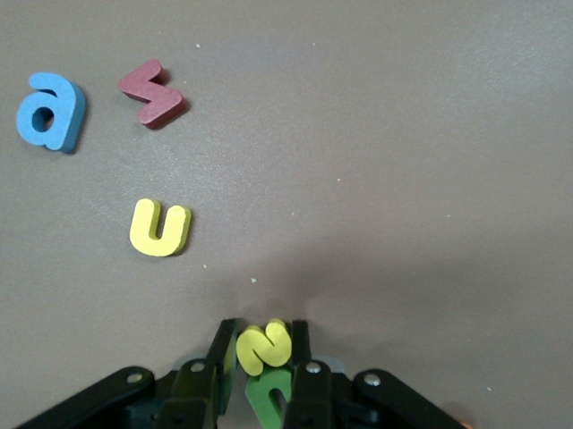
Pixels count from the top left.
[INFO] camera depth of point (415, 124): 16.1 centimetres
[INFO] depth to point (271, 208): 16.1 centimetres
[INFO] measured depth of point (152, 245): 15.2 centimetres
[INFO] est. distance point (251, 167) to point (76, 317): 10.7 centimetres
[INFO] distance camera to point (251, 167): 16.1 centimetres
[INFO] point (76, 317) z-depth: 16.0 centimetres
[INFO] Euclidean point (271, 208)–point (11, 293): 12.8 centimetres
[INFO] depth of point (192, 142): 16.2 centimetres
